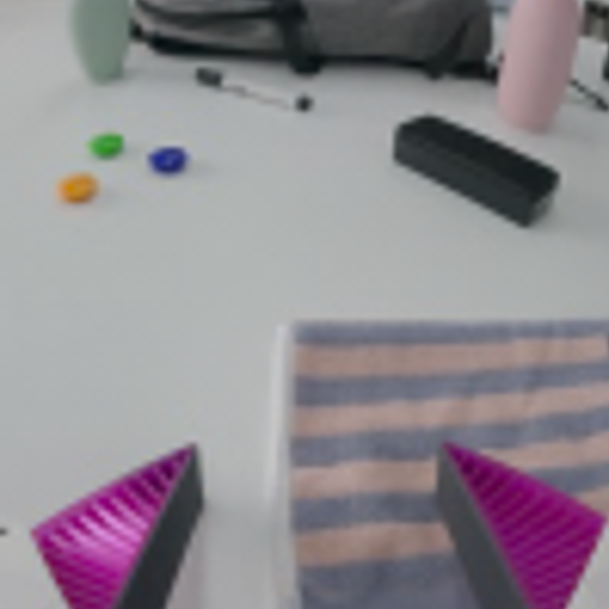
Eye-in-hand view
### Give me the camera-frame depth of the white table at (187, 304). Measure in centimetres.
29.1cm

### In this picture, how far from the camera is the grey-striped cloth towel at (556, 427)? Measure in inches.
8.8in

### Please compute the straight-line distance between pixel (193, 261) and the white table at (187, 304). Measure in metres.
0.039m

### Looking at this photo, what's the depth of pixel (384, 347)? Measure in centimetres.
25.5cm

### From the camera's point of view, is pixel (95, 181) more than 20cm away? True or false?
true

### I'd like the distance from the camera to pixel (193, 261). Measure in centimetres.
32.0cm

